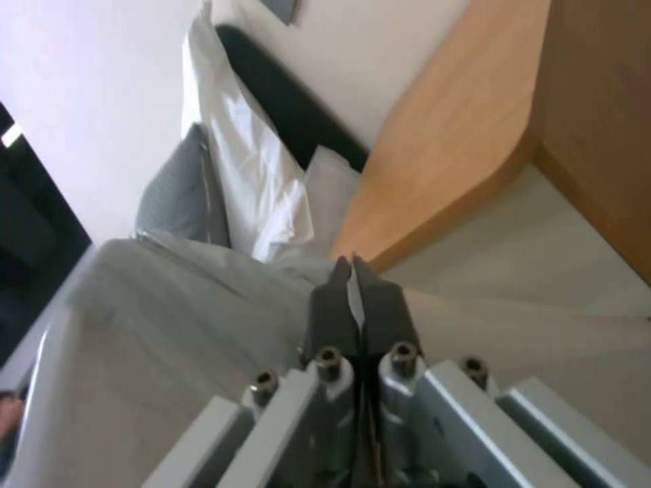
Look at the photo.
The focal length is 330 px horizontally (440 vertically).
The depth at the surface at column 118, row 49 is 967 mm.
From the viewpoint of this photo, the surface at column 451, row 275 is 332 mm away.
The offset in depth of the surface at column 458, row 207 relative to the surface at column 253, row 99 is -480 mm.
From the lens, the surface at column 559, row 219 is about 235 mm away.
